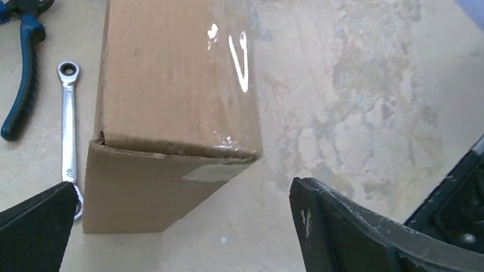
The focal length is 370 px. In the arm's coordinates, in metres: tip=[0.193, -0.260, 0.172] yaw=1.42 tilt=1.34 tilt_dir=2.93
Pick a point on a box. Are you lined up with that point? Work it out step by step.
Box: pixel (176, 142)
Where the gripper would land if lowered vertically: (189, 184)
Gap right in the image ~ -0.010 m
Gap up in the image ~ 0.008 m
Image right, in the arm's axes = (cos(yaw), sin(yaw)) = (cos(1.42), sin(1.42)) = (0.150, 0.989)
Image up, in the arm's axes = (-sin(yaw), cos(yaw)) = (-0.989, 0.150)
Move = gap right * image right + gap up * image up = -0.010 * (0.150, 0.989) + 0.008 * (-0.989, 0.150) = (-0.009, -0.009) m
Goal = tip + move = (0.193, -0.260) + (-0.009, -0.009) = (0.184, -0.269) m
Distance to move = sqrt((-0.009)**2 + (-0.009)**2) = 0.013 m
Lined up (within 0.02 m)? 0.013 < 0.02, so yes
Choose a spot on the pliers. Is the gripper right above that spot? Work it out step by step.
Pliers: pixel (24, 6)
Where the gripper would land if lowered vertically: (189, 184)
Gap right in the image ~ -0.122 m
Gap up in the image ~ 0.192 m
Image right, in the arm's axes = (cos(yaw), sin(yaw)) = (cos(1.42), sin(1.42)) = (0.150, 0.989)
Image up, in the arm's axes = (-sin(yaw), cos(yaw)) = (-0.989, 0.150)
Move = gap right * image right + gap up * image up = -0.122 * (0.150, 0.989) + 0.192 * (-0.989, 0.150) = (-0.208, -0.092) m
Goal = tip + move = (0.193, -0.260) + (-0.208, -0.092) = (-0.015, -0.352) m
Distance to move = sqrt((-0.208)**2 + (-0.092)**2) = 0.227 m
Lined up (within 0.02 m)? 0.227 >= 0.02, so no
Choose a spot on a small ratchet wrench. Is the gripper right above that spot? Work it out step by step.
Small ratchet wrench: pixel (67, 69)
Where the gripper would land if lowered vertically: (189, 184)
Gap right in the image ~ -0.079 m
Gap up in the image ~ 0.148 m
Image right, in the arm's axes = (cos(yaw), sin(yaw)) = (cos(1.42), sin(1.42)) = (0.150, 0.989)
Image up, in the arm's axes = (-sin(yaw), cos(yaw)) = (-0.989, 0.150)
Move = gap right * image right + gap up * image up = -0.079 * (0.150, 0.989) + 0.148 * (-0.989, 0.150) = (-0.158, -0.056) m
Goal = tip + move = (0.193, -0.260) + (-0.158, -0.056) = (0.035, -0.316) m
Distance to move = sqrt((-0.158)**2 + (-0.056)**2) = 0.168 m
Lined up (within 0.02 m)? 0.168 >= 0.02, so no
